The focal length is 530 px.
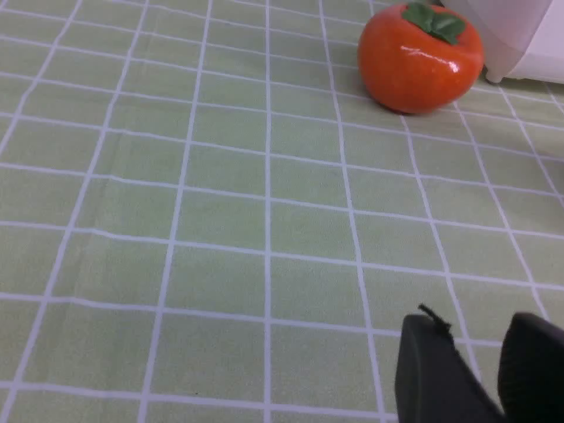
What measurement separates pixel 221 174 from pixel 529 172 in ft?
0.70

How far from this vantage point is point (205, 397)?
19.8 cm

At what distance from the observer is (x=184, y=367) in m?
0.20

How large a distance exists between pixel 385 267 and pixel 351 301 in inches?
1.25

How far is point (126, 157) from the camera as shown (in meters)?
0.29

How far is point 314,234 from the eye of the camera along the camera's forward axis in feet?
0.90

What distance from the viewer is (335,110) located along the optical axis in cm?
36.9

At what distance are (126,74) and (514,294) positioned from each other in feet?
0.87

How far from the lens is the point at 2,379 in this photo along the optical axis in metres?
0.19

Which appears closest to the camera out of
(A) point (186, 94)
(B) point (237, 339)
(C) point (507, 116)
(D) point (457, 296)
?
(B) point (237, 339)

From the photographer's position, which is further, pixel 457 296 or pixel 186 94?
pixel 186 94

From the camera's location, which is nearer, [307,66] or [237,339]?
[237,339]

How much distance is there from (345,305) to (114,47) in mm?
244

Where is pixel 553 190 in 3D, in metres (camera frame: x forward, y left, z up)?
(0.355, -0.177, 0.014)

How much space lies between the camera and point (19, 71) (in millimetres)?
320

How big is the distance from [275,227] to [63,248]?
0.10 metres

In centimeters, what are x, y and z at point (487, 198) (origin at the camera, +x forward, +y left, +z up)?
(33.3, -12.7, 0.8)

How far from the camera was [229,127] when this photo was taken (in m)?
0.33

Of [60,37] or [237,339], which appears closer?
[237,339]

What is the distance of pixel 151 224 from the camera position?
0.836 ft

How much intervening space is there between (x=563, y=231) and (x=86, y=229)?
10.70 inches

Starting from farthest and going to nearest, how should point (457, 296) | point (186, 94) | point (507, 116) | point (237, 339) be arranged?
point (507, 116) → point (186, 94) → point (457, 296) → point (237, 339)

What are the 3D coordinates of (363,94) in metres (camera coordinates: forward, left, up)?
(0.392, -0.060, 0.086)
